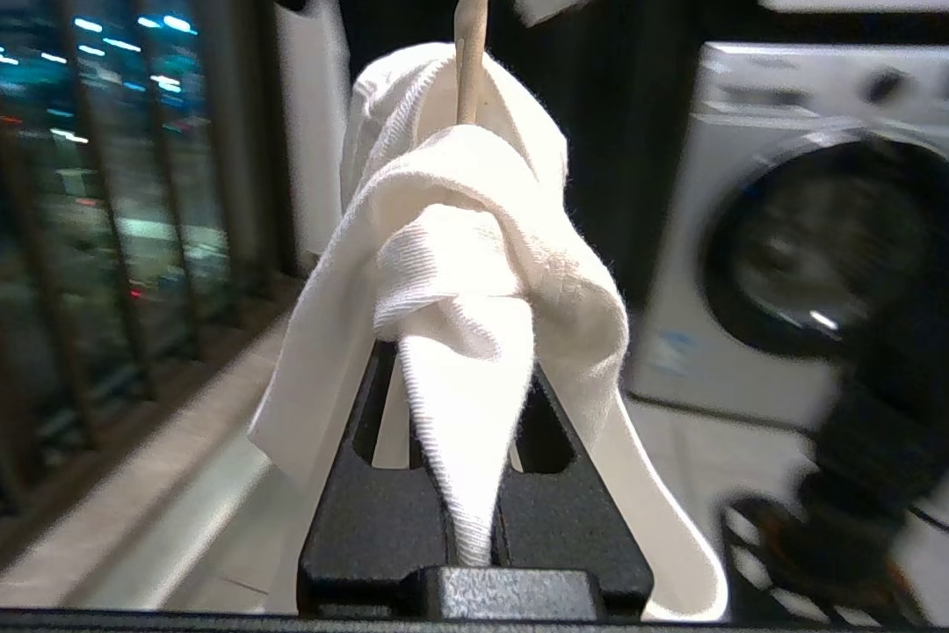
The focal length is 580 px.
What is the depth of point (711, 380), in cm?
136.2
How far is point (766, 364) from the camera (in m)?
1.304
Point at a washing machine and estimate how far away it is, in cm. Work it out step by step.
Pixel: (847, 133)
Opposite edges: (759, 419), (849, 46)
Span in pixels = sqrt((849 - 759)**2 + (419 - 46)**2) = 384 px
True span ~ 80.7 cm
Depth = focal length * true span / span in pixels = 580 * 80.7 / 384 = 121.9 cm
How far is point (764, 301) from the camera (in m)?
1.339
